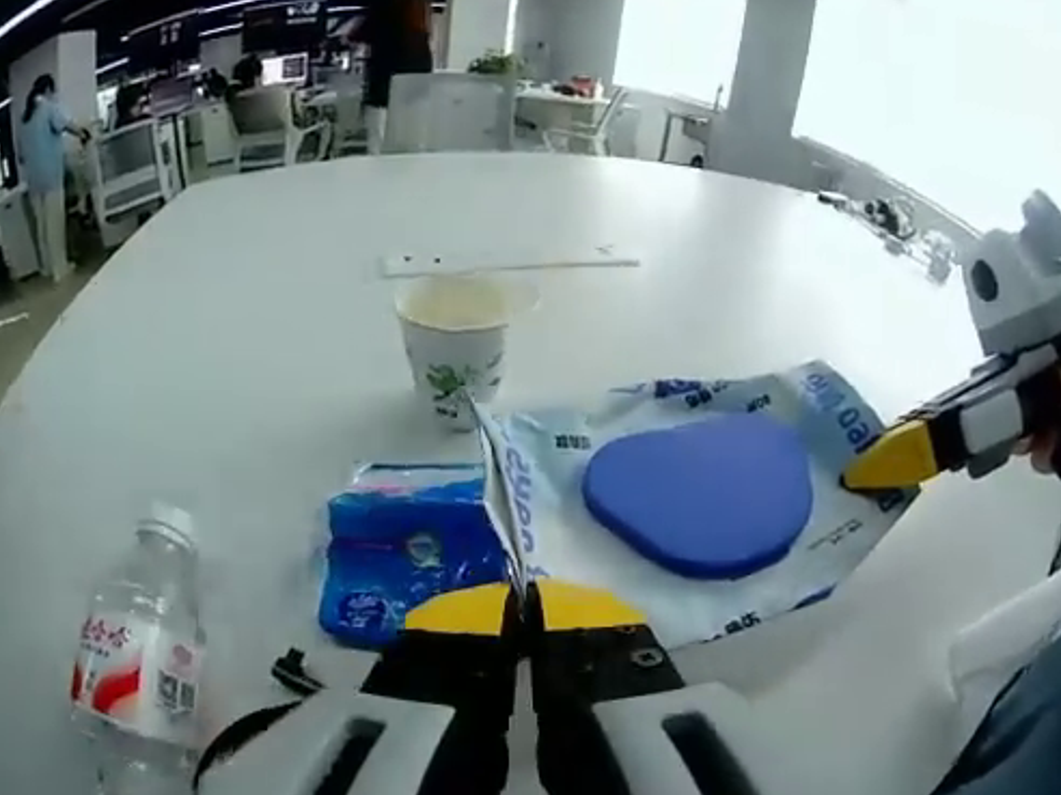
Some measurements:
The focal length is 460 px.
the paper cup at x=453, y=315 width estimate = 6 centimetres
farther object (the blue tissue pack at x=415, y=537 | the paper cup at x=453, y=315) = the paper cup
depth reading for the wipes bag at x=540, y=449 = 16 centimetres
